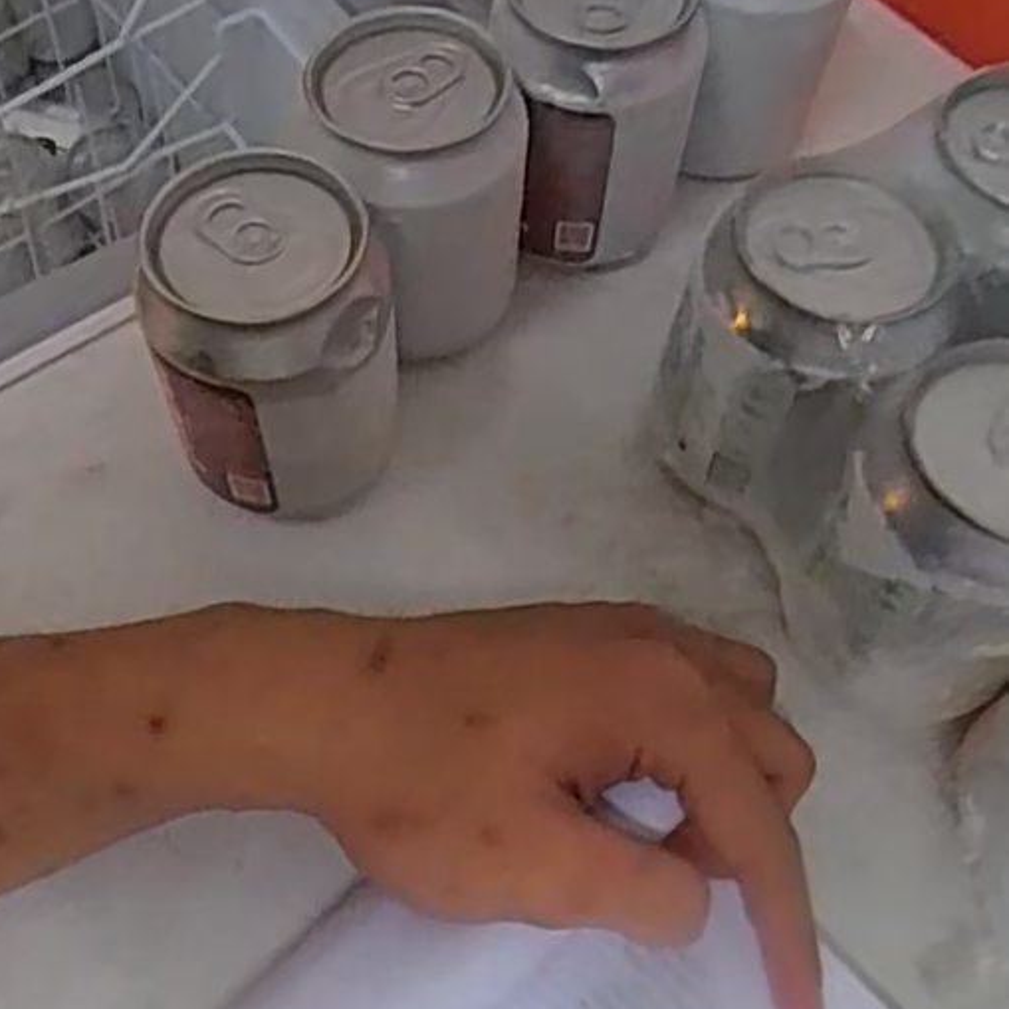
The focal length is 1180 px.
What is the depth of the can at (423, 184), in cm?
36.1
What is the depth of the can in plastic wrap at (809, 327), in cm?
32.6
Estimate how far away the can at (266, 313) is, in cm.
32.9
